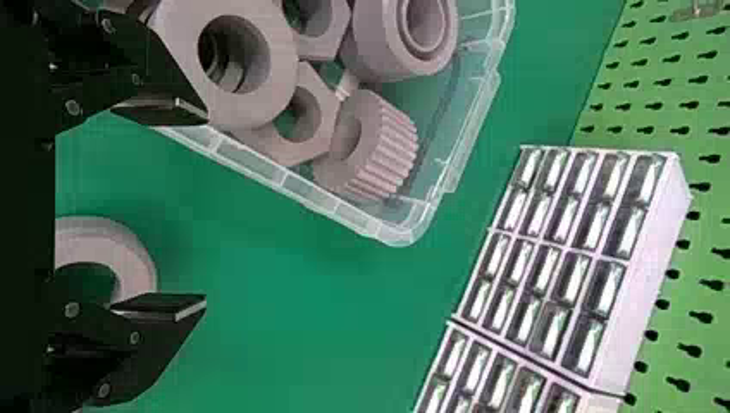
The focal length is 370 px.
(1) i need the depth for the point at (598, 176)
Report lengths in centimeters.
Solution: 54.4 cm
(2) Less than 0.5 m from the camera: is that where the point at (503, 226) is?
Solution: no
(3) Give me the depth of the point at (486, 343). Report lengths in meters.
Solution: 0.562 m
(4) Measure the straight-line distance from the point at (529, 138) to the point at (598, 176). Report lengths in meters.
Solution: 0.160 m
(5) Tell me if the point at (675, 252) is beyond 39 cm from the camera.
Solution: yes
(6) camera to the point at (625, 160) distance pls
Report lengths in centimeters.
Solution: 52.5 cm
